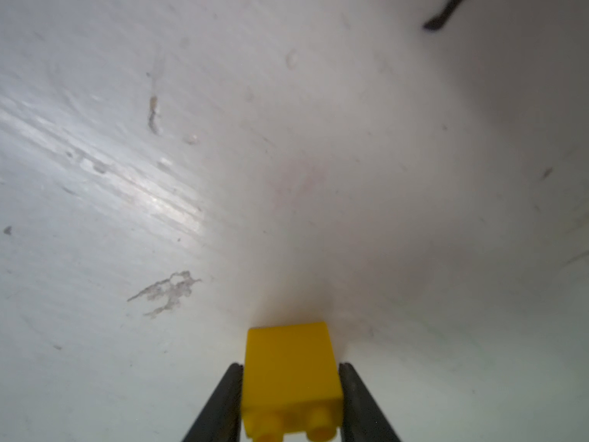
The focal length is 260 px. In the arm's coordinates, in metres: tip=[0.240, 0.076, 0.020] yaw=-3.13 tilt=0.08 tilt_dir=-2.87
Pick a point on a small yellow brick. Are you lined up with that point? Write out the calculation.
Small yellow brick: at (287, 349)
Where the gripper would land: (289, 376)
Offset right in the image ≈ -0.001 m
Offset up in the image ≈ 0.009 m
Image right, in the arm's axes = (cos(yaw), sin(yaw)) = (cos(-3.13), sin(-3.13)) = (-1.000, -0.012)
Image up, in the arm's axes = (-sin(yaw), cos(yaw)) = (0.012, -1.000)
Move = offset right * image right + offset up * image up = -0.001 * (-1.000, -0.012) + 0.009 * (0.012, -1.000) = (0.001, -0.009) m
Target = tip + move = (0.240, 0.076) + (0.001, -0.009) = (0.241, 0.067) m
Distance to move = sqrt(0.001^2 + (-0.009)^2) = 0.009 m
Lined up (within 0.02 m)? 0.009 < 0.02, so yes
